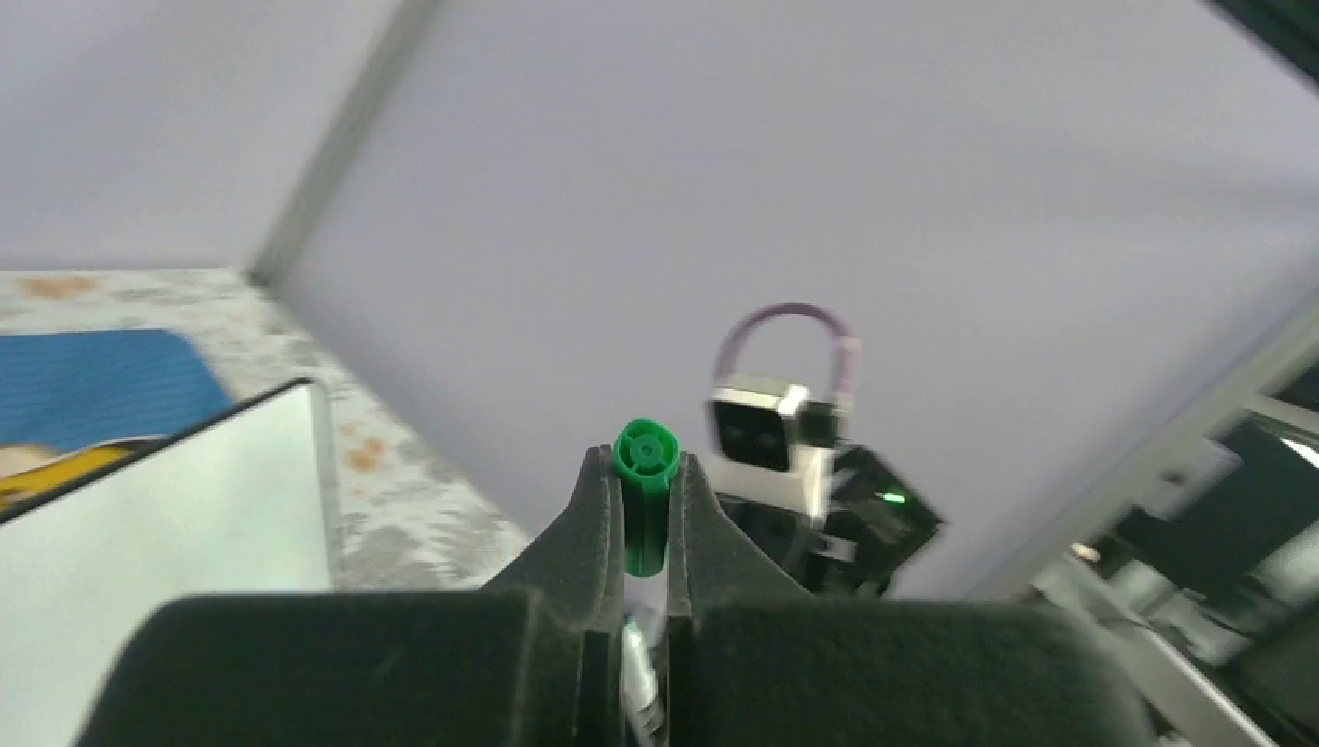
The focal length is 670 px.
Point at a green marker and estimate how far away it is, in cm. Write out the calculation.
Position in the image: (647, 450)
Edges: (646, 419), (646, 576)
Apparent size = 576 - 419 = 157 px
Physical size ≈ 2.9 cm
Depth = focal length · physical size / apparent size = 670 · 2.9 / 157 = 12.4 cm
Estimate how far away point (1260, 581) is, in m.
0.773
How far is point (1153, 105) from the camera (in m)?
0.692
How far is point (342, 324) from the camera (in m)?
0.967
